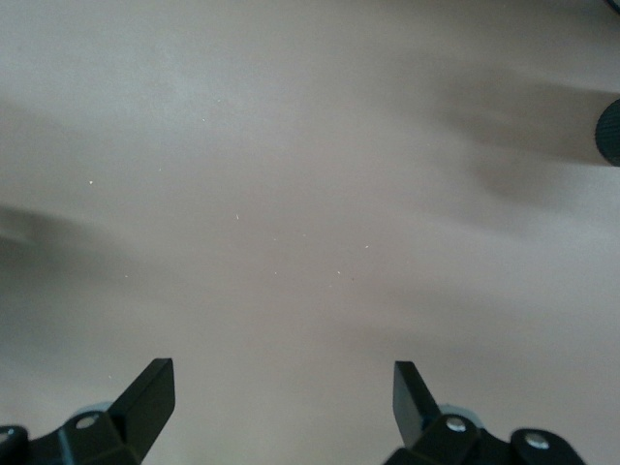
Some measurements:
The surface at <508, 183> lies at roughly 0.520 meters from the camera.
The range from the camera to the surface at <395, 95> is 0.508 meters.
The surface at <359, 169> is at a depth of 0.526 meters.
